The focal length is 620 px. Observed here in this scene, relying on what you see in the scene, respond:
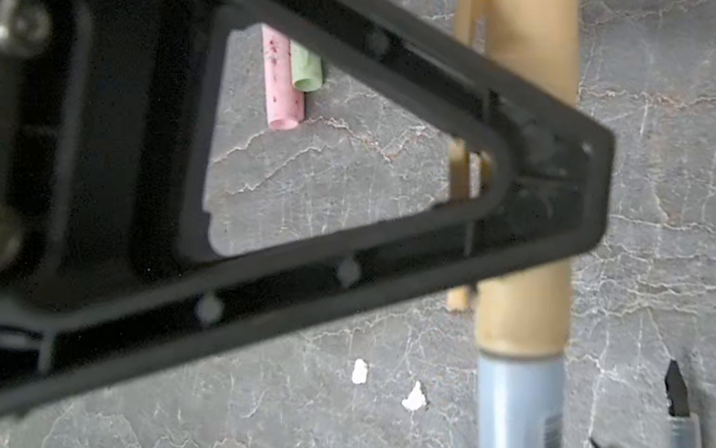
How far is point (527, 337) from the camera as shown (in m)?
0.08

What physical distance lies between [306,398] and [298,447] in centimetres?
1.9

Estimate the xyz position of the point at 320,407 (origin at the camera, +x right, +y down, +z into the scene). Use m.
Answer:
(-0.011, 0.068, 0.270)

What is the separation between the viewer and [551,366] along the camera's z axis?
3.27 inches

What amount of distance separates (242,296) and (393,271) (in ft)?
0.06

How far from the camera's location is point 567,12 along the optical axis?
0.08m

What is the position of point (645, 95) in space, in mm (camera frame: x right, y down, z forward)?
(89, -37, 177)

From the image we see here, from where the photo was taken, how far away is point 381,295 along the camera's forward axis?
78 millimetres

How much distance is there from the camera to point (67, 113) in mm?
77

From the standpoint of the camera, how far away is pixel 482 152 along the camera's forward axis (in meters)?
0.08

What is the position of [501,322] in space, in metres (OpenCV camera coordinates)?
(0.020, 0.012, 0.083)

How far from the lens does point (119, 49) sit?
0.08m

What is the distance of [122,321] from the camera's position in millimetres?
79

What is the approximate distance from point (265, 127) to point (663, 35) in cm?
20.0

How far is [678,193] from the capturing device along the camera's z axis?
6.57 inches
